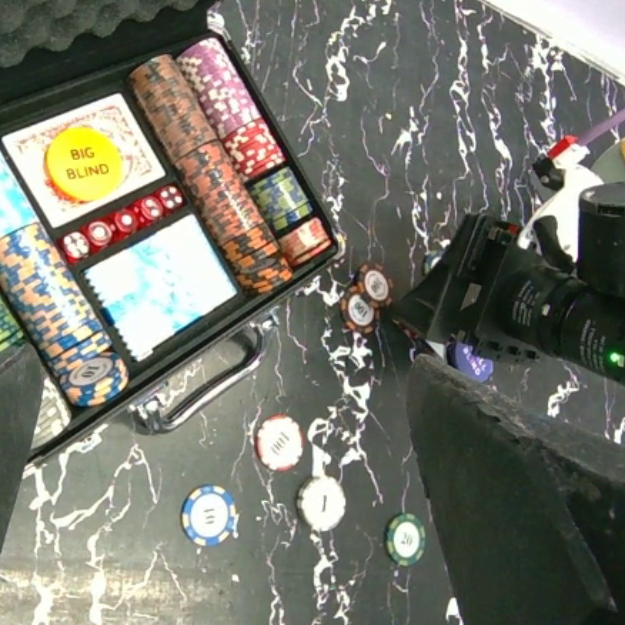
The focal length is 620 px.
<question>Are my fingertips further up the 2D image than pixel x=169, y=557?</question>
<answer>Yes.</answer>
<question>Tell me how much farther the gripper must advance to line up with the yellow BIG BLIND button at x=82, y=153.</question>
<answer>About 23.8 cm along the axis.</answer>
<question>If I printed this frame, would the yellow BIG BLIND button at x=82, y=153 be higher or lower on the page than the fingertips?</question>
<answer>The yellow BIG BLIND button at x=82, y=153 is higher in the frame.</answer>
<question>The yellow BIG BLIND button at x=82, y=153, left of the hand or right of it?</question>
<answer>The answer is left.</answer>
